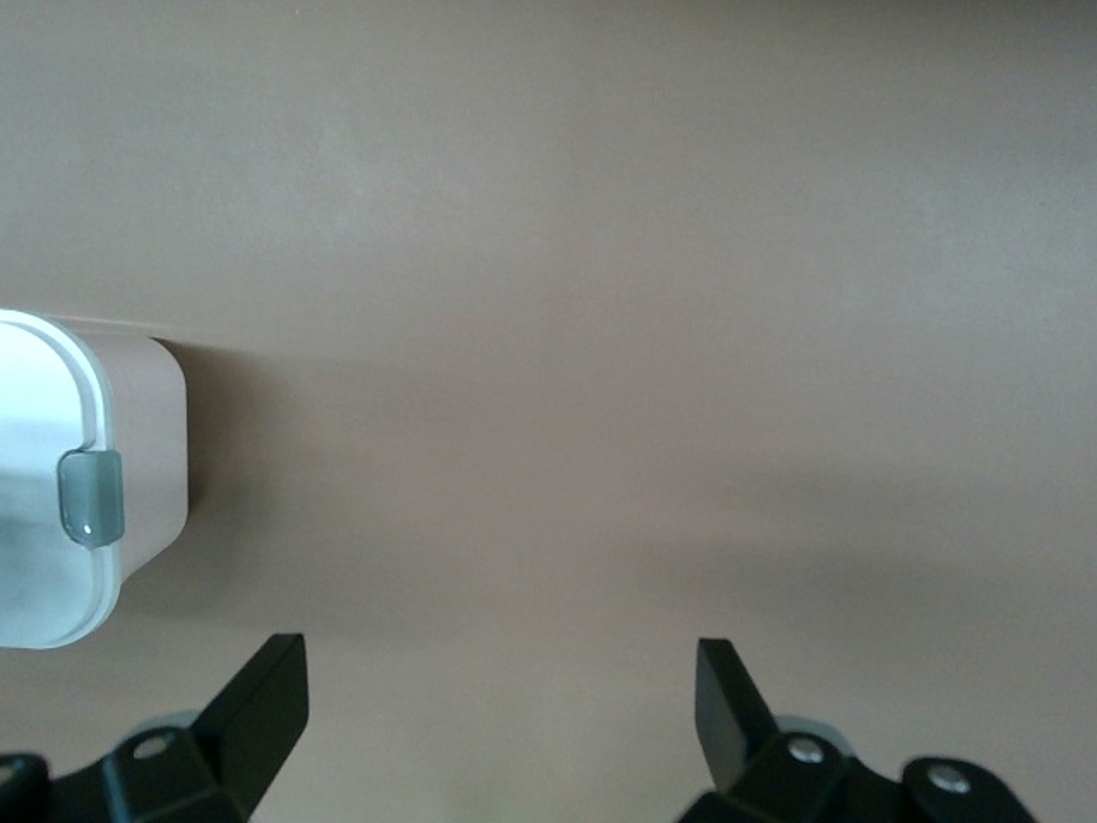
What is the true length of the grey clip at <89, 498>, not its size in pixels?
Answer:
Approx. 6.7 centimeters
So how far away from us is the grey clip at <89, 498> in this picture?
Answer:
Approx. 43.3 centimeters
